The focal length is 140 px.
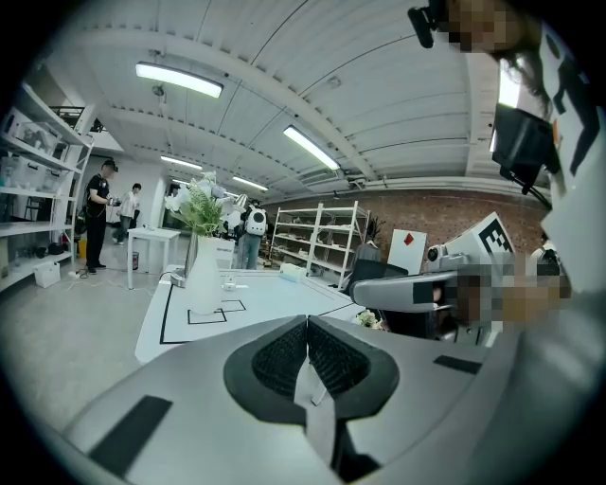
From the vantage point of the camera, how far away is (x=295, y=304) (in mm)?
515

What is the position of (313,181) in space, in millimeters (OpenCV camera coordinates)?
(241, -1654, 3594)

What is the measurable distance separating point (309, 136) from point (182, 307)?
9.458 feet

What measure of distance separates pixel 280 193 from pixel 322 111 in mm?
3806

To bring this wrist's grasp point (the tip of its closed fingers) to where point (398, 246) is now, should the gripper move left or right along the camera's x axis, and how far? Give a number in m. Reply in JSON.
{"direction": "right", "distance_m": 1.464}

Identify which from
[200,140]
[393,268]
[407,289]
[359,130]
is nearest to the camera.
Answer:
[407,289]

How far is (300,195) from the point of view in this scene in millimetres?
4821

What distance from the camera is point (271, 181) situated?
4.56 meters

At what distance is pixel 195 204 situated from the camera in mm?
261

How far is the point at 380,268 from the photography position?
3.926 ft

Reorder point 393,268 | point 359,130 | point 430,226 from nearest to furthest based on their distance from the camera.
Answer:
1. point 393,268
2. point 359,130
3. point 430,226

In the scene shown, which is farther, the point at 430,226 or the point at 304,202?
the point at 304,202

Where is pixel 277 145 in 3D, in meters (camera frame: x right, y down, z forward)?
(-0.568, -2.084, 2.645)

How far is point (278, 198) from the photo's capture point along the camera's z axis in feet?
17.84

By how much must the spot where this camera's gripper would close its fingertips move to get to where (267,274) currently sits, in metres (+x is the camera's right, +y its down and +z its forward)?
(-0.232, 0.130, 0.724)

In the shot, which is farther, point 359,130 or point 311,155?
point 311,155

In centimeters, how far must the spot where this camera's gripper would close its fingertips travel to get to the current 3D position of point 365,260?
133.5

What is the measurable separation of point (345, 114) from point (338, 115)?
100mm

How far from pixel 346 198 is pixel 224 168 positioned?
395.5 cm

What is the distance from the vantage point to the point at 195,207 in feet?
0.86

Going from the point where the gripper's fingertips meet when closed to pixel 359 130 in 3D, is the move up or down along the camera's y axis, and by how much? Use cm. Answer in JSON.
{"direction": "up", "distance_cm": 181.5}

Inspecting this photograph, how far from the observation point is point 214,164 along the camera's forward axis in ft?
12.34

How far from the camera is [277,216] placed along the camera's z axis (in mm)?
4694

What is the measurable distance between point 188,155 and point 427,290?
17.740 feet

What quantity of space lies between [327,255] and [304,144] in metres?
2.60

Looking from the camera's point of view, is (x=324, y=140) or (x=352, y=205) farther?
(x=352, y=205)

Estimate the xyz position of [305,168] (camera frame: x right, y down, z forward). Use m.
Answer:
(0.015, -1.988, 3.489)
